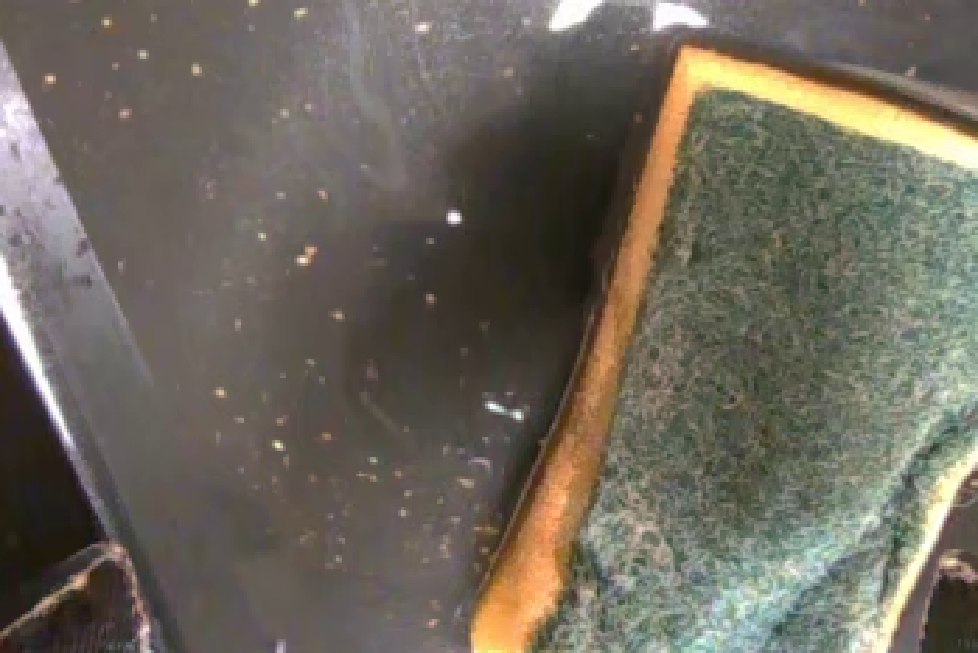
From the lens, the sponge @ (830, 424) is about 0.105m away.
Measured sideways from the fingers, the position of the sponge @ (830, 424) is 0.035m right.
For the fingers to point right at the sponge @ (830, 424), the wrist-cam view says move up.
